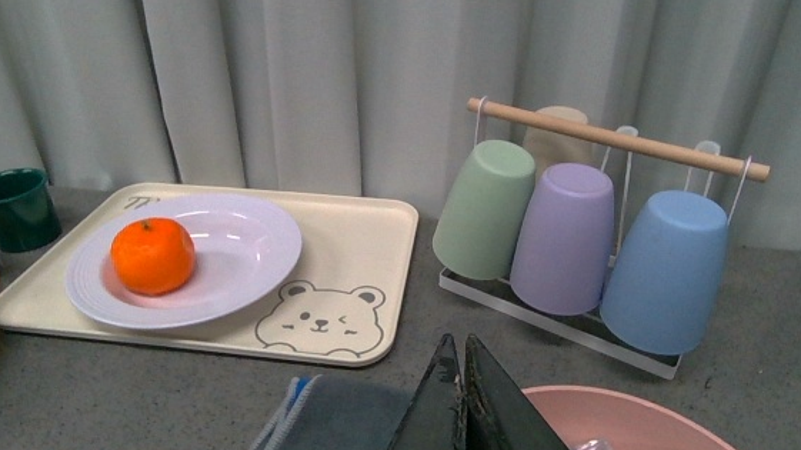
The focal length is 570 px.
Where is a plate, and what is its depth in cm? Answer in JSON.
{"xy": [246, 236], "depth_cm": 62.9}
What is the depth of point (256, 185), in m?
0.737
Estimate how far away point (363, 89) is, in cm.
64.2
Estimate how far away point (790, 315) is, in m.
0.546
